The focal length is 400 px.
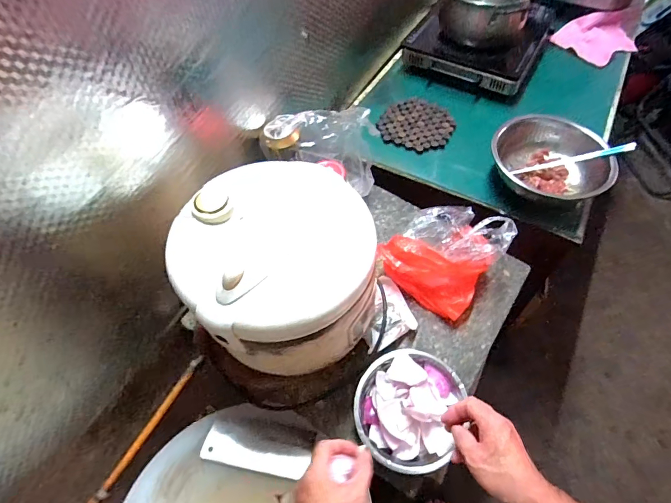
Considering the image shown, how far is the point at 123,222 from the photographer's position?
1.772ft

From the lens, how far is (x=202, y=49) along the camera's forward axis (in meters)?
0.55

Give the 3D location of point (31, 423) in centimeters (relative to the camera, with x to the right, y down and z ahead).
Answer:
(-37.8, 21.7, 54.5)

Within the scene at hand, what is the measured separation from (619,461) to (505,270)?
3.421ft

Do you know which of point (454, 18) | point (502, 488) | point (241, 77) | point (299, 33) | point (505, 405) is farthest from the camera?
point (505, 405)

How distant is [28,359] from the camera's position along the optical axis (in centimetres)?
50.3

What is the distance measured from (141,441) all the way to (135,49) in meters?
0.66

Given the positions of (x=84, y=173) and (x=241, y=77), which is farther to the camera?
(x=241, y=77)

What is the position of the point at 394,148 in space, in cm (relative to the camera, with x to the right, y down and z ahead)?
(13.7, -23.3, 88.6)

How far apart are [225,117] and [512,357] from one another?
1.33 metres

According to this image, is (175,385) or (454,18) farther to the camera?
(454,18)

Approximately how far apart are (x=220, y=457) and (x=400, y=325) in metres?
0.36

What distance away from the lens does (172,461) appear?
0.65 metres

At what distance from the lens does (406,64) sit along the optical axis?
1.06m

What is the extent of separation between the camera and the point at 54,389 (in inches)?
21.82

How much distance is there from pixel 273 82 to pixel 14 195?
1.411 ft

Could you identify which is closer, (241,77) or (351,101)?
(241,77)

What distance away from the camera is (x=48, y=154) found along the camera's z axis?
431 millimetres

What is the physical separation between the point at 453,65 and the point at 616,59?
50.7 centimetres

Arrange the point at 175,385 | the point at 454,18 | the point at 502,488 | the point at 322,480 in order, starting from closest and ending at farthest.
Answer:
the point at 502,488, the point at 322,480, the point at 175,385, the point at 454,18

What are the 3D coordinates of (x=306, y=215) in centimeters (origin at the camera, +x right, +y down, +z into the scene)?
(-3.6, -4.9, 53.9)

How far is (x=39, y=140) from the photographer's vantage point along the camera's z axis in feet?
1.38

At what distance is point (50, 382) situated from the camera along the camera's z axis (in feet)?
1.78
